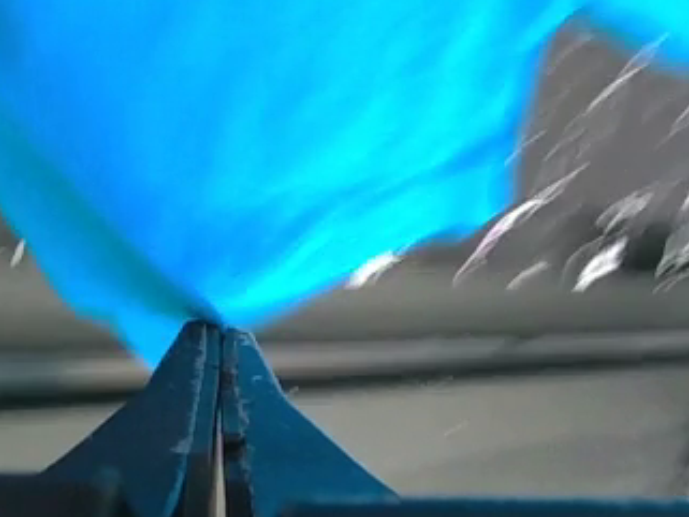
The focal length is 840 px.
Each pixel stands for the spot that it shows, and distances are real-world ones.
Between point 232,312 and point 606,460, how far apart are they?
0.234 meters

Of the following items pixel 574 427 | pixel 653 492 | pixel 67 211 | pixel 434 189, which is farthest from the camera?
pixel 653 492

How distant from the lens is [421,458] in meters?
0.304

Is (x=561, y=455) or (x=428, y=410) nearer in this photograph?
(x=428, y=410)

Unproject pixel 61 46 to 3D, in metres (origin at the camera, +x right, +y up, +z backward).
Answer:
(-0.055, 0.041, -0.155)

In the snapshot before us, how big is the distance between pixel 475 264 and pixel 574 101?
0.055 meters

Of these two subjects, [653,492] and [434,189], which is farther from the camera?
[653,492]

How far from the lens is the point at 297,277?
221 mm

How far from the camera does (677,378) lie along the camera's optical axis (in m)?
0.377

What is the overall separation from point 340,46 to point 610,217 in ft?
0.447

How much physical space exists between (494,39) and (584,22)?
0.111 ft

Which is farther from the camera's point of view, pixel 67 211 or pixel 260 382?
pixel 67 211

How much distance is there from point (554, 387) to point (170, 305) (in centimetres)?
17.6

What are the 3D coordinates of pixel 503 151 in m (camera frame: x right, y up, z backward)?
(0.042, 0.029, -0.234)

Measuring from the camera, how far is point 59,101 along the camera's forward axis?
161mm

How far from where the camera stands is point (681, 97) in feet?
0.889

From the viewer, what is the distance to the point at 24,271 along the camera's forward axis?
17.8 cm

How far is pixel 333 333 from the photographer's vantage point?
24.6 centimetres

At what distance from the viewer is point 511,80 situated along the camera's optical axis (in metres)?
0.222

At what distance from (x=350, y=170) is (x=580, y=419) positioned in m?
0.191

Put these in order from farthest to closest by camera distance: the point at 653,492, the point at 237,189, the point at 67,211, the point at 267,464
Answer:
the point at 653,492 > the point at 237,189 > the point at 67,211 > the point at 267,464

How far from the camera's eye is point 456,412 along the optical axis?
301mm

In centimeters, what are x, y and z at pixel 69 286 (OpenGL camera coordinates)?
(-6.3, -0.6, -18.5)
